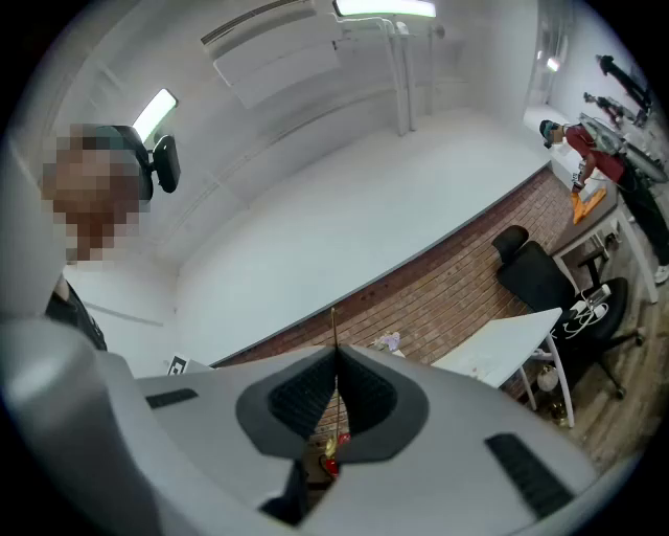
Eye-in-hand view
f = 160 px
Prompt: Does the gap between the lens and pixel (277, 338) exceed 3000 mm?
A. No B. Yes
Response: A. No

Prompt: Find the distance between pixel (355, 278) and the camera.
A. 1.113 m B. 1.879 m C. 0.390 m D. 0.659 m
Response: A. 1.113 m

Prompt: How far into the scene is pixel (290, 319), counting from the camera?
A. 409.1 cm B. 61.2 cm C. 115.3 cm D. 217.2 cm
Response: C. 115.3 cm

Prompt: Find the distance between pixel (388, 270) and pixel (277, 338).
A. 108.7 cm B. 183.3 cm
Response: A. 108.7 cm

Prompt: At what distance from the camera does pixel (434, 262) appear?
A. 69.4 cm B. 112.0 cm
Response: B. 112.0 cm

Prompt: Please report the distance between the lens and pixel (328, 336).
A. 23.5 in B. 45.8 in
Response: B. 45.8 in

